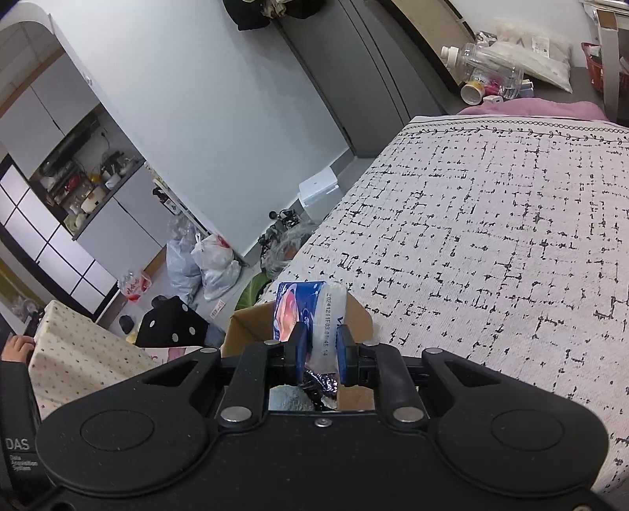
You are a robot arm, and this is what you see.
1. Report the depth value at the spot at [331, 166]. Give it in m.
1.63
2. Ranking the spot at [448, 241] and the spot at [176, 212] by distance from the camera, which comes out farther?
spot at [176, 212]
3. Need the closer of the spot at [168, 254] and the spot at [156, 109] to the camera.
spot at [156, 109]
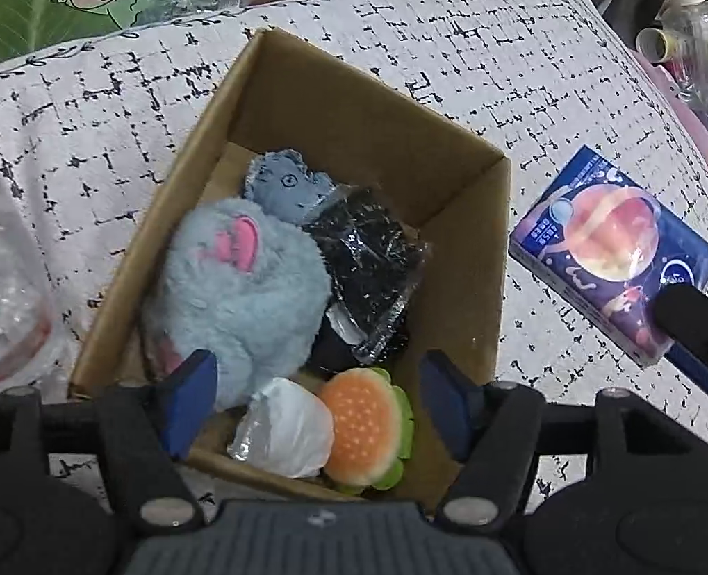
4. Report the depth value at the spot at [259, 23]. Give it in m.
0.34
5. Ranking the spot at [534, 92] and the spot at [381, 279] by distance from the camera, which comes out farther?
spot at [534, 92]
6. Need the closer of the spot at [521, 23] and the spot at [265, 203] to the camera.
spot at [265, 203]
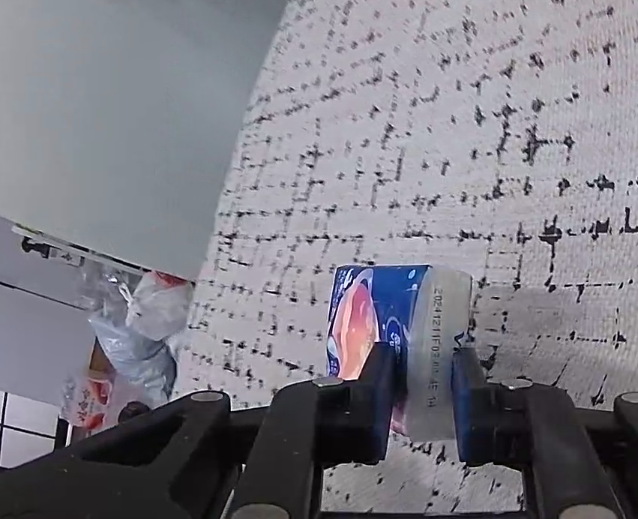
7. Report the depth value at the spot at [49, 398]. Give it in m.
2.36
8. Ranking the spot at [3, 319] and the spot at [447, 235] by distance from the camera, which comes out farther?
spot at [3, 319]
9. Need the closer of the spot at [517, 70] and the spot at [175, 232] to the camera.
spot at [517, 70]
